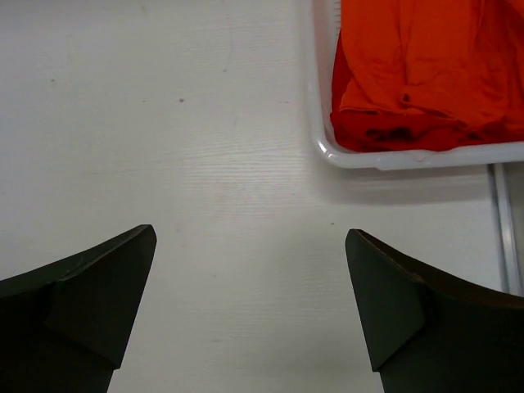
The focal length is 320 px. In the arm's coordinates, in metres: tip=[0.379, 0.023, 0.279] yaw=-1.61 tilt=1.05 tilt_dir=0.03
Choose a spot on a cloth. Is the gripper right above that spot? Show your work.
Cloth: pixel (428, 73)
Where the gripper would land: (283, 247)
Offset right in the picture ≈ 0.166 m
Offset up in the picture ≈ 0.191 m
Picture right, in the arm's axes = (cos(yaw), sin(yaw)) = (cos(-1.61), sin(-1.61)) = (-0.039, -0.999)
Picture up, in the arm's axes = (-sin(yaw), cos(yaw)) = (0.999, -0.039)
Move = offset right × picture right + offset up × picture up = 0.166 × (-0.039, -0.999) + 0.191 × (0.999, -0.039) = (0.184, -0.173) m
Target = tip + move = (0.379, 0.023) + (0.184, -0.173) = (0.563, -0.150) m
Length of the move = √(0.184² + (-0.173)²) = 0.253 m
Lined up (within 0.02 m)? 0.253 ≥ 0.02, so no
